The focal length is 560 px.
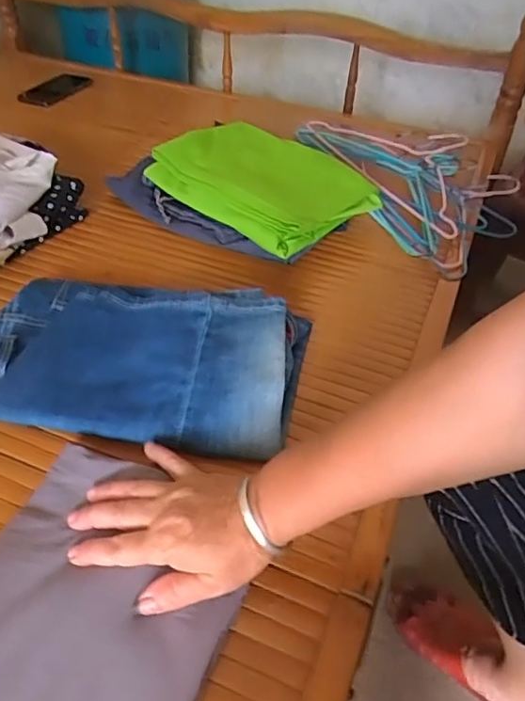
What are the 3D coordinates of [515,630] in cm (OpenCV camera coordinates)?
(23.9, 26.5, 53.6)

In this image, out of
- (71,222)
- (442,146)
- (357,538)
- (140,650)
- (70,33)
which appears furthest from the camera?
(70,33)

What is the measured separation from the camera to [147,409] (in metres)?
0.498

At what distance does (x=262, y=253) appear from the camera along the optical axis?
2.317 feet

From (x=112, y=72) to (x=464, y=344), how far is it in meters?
1.185

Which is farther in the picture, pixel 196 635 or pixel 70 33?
pixel 70 33

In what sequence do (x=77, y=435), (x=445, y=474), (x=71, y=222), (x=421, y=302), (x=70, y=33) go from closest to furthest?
(x=445, y=474), (x=77, y=435), (x=421, y=302), (x=71, y=222), (x=70, y=33)

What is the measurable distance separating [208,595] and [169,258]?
45.2 centimetres

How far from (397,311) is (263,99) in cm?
70.2

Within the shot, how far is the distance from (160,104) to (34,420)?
84.2 centimetres

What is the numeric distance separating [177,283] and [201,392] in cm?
23.5

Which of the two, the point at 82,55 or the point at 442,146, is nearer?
the point at 442,146

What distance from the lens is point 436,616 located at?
2.263ft

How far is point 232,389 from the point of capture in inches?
20.03

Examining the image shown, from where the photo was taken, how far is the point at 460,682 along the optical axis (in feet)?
2.111

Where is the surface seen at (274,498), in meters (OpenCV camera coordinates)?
(0.008, 0.097, 0.373)

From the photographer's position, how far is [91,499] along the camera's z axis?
0.435 metres

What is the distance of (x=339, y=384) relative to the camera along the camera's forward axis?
566mm

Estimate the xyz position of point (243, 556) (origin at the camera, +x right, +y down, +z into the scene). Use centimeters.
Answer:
(-1.3, 13.5, 37.2)

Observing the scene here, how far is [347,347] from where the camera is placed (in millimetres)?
604

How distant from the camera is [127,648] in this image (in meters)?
0.367

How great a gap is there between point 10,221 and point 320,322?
1.269 feet

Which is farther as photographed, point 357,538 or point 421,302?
point 421,302
